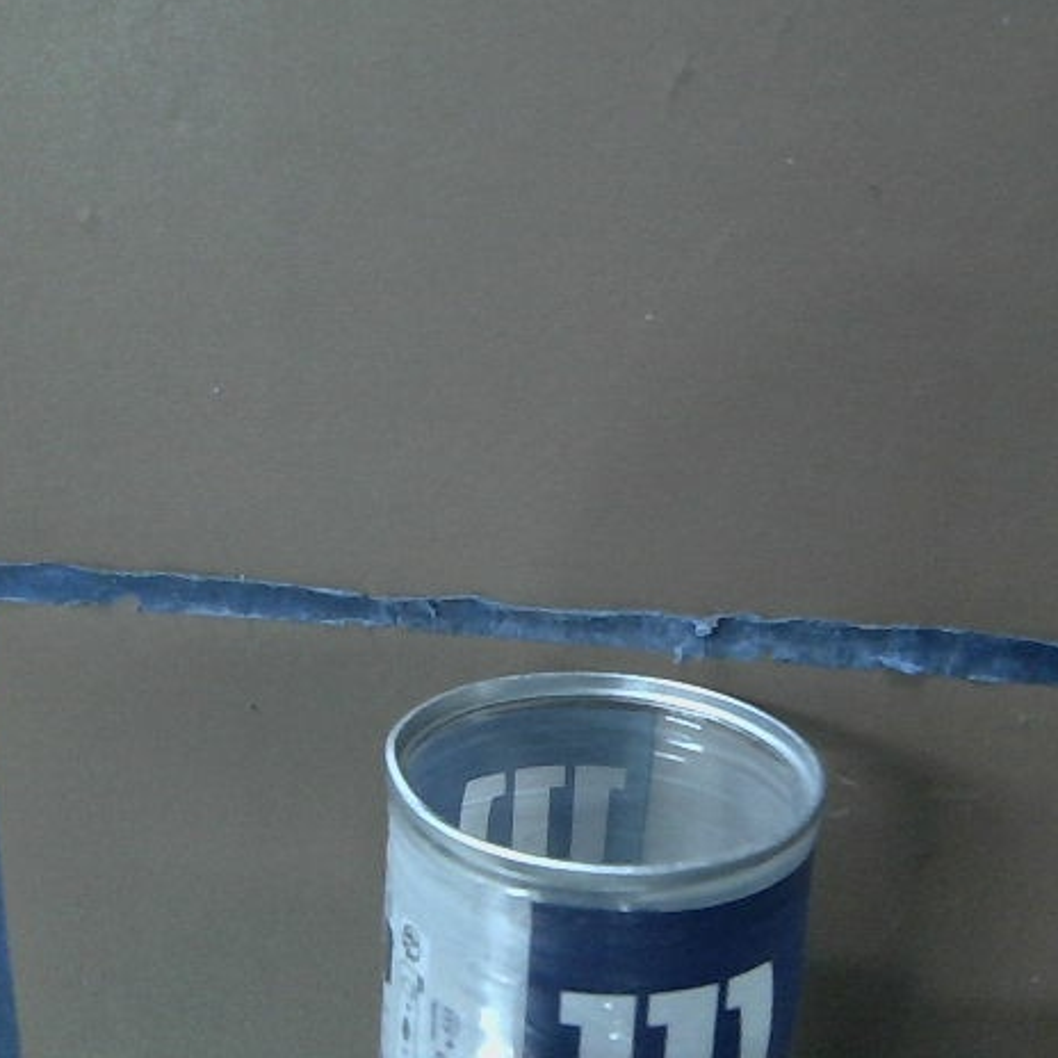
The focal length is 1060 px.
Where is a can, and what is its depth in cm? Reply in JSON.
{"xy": [603, 831], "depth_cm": 22.2}
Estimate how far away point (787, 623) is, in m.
0.214
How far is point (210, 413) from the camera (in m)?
0.228
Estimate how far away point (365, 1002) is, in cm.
25.0
